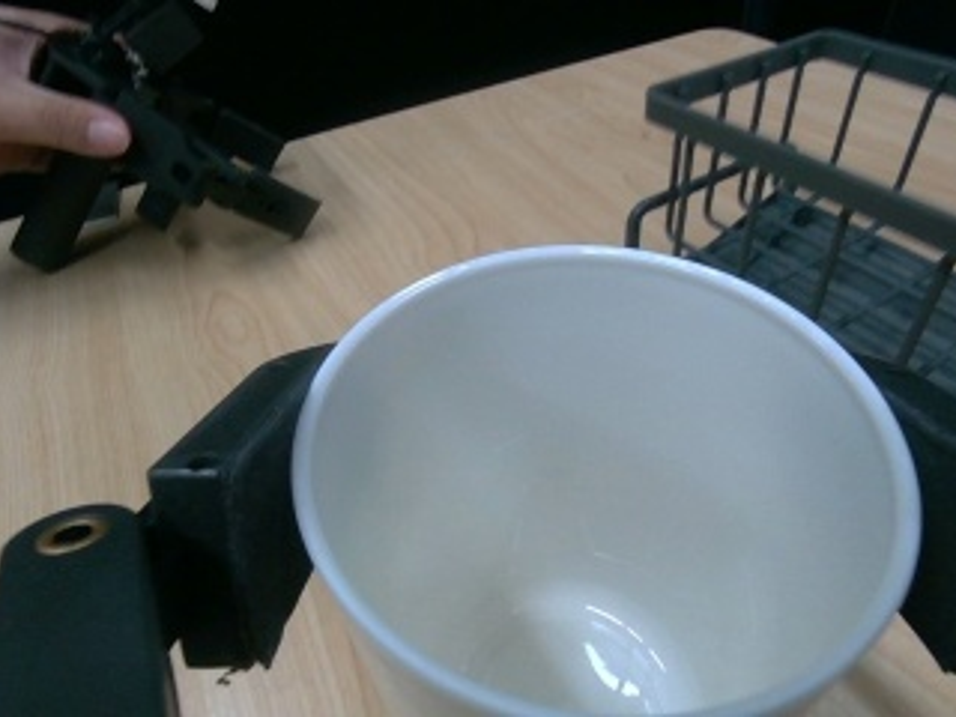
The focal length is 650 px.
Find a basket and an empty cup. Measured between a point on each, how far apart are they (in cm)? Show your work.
Basket: at (906, 225), depth ≈ 15.0 cm
Empty cup: at (610, 479), depth ≈ 12.9 cm
Difference in the image plane ≈ 9.0 cm
Depth difference = 15.0 − 12.9 = 2.1 cm
Total distance = √(difference in the image plane² + depth difference²) = √(9.0² + 2.1²) = 9.2 cm
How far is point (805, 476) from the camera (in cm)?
9.0
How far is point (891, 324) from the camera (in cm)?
21.9
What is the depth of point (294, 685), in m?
0.175
